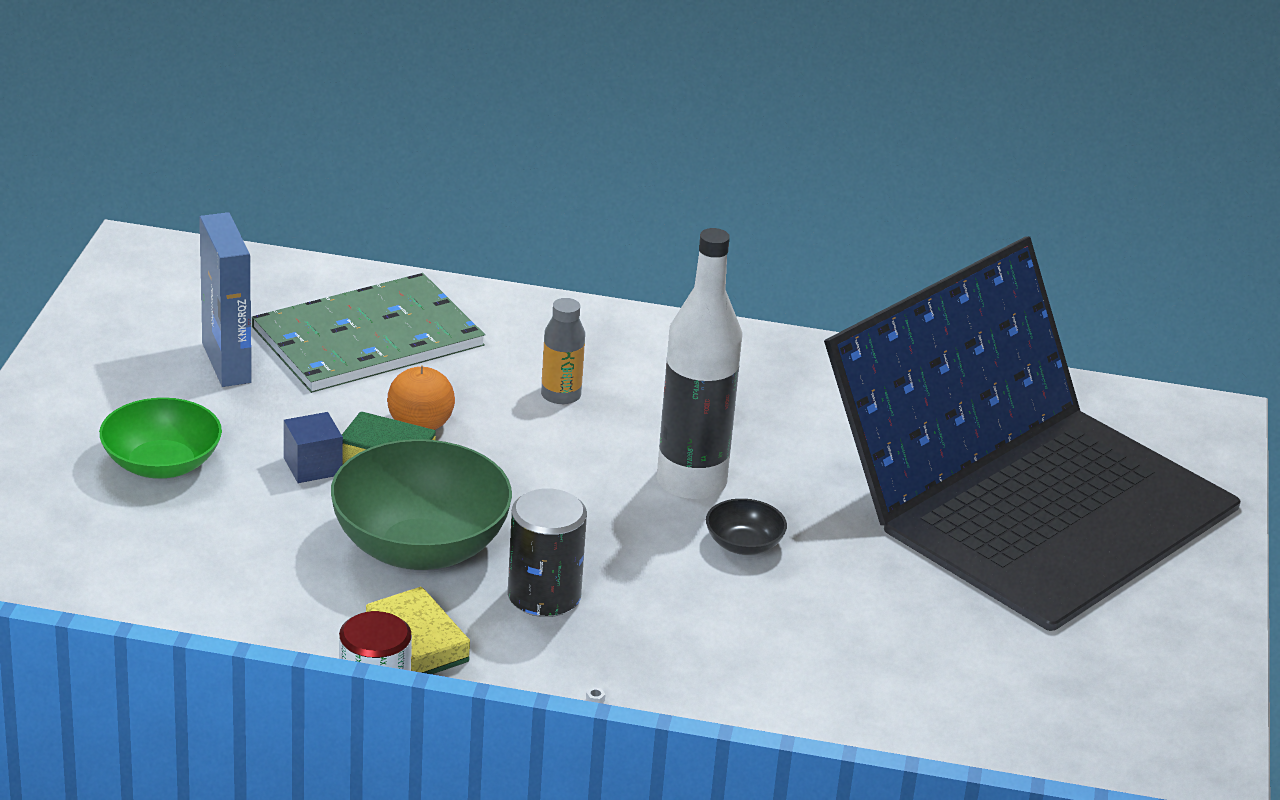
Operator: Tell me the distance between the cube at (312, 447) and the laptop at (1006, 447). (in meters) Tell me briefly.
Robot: Just about 0.75 metres.
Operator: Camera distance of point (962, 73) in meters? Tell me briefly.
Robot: Depth: 5.33 metres.
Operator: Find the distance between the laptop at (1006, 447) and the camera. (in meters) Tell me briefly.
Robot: Maybe 3.08 metres.
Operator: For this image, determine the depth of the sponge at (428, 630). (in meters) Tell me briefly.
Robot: About 2.74 metres from the camera.
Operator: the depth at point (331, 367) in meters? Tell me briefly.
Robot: Estimated at 3.13 metres.
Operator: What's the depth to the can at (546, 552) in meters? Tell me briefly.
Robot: Its depth is about 2.76 metres.
